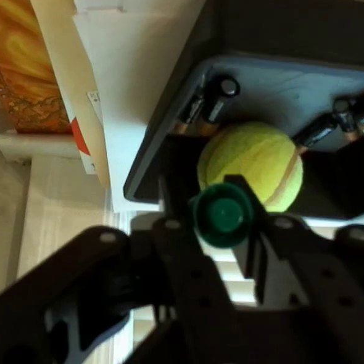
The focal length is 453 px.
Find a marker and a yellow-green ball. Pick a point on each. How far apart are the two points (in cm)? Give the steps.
Marker: at (224, 216), depth ≈ 14.3 cm
Yellow-green ball: at (257, 160), depth ≈ 26.2 cm
Offset across the image ≈ 4.8 cm
Depth offset = 26.2 − 14.3 = 11.9 cm
Total distance = √(offset across the image² + depth offset²) = √(4.8² + 11.9²) = 12.8 cm
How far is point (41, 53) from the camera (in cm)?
34.5
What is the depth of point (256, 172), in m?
0.262
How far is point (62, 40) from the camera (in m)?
0.249
